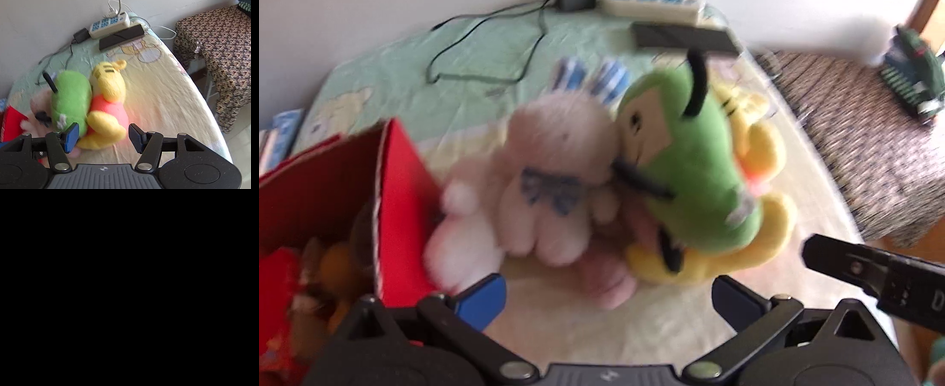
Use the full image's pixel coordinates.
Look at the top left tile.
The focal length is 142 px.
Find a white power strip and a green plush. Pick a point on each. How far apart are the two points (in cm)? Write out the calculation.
White power strip: at (109, 24), depth ≈ 50.1 cm
Green plush: at (70, 97), depth ≈ 21.3 cm
Offset across the image ≈ 27.2 cm
Depth offset = 50.1 - 21.3 = 28.8 cm
Straight-line distance = √(offset across the image² + depth offset²) = √(27.2² + 28.8²) = 39.6 cm
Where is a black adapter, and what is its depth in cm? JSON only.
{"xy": [81, 35], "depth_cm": 56.8}
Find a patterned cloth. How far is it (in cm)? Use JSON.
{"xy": [221, 47], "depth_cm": 39.6}
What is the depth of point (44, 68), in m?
0.618
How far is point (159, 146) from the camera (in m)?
0.075
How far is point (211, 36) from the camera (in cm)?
44.1
